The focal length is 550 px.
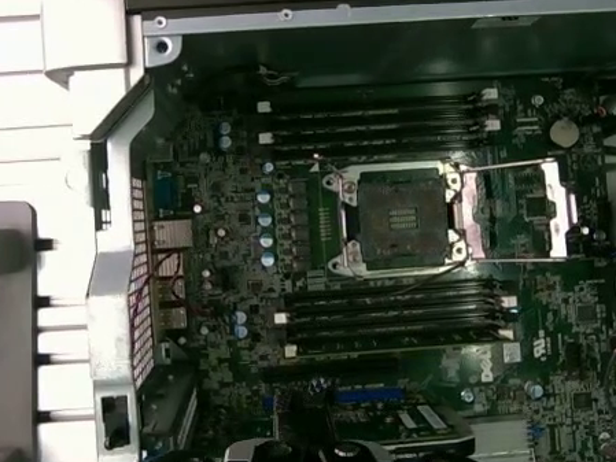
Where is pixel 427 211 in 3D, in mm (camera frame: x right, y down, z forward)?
(79, -13, 369)

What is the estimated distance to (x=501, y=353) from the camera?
1.244 ft

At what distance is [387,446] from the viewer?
0.302 metres

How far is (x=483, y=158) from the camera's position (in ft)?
1.229

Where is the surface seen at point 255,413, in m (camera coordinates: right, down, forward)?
(-0.035, 0.120, 0.364)

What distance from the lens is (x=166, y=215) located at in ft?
1.110

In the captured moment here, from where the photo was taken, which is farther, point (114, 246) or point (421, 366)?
point (421, 366)

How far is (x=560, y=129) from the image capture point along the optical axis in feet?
1.226

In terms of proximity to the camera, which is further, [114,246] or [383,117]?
[383,117]

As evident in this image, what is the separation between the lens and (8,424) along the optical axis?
0.363 metres

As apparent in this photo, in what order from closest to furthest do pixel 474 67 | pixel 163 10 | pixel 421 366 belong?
pixel 163 10
pixel 474 67
pixel 421 366

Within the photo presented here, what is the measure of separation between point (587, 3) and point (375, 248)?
19.0 cm

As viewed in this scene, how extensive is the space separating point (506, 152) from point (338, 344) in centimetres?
17.3

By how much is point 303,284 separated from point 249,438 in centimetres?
10.7

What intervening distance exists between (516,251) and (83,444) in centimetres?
32.6

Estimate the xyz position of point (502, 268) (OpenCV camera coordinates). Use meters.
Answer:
(0.131, 0.025, 0.378)

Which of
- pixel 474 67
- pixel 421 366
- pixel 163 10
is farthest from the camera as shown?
pixel 421 366

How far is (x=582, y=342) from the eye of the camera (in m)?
0.385

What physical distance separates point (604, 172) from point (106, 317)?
0.340 metres

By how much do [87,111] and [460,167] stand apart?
0.818ft

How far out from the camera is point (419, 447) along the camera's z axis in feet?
0.991

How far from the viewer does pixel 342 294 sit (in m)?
0.365

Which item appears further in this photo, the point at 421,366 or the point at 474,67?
the point at 421,366
